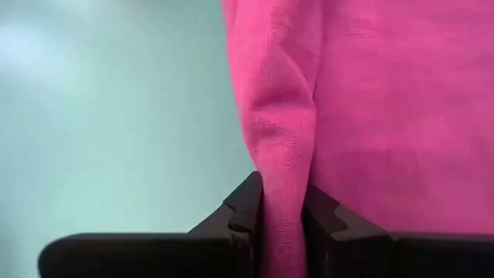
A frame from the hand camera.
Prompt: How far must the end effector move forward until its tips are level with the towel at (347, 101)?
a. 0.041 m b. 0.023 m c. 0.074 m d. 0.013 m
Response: b.

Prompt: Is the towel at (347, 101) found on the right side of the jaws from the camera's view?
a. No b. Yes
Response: b.

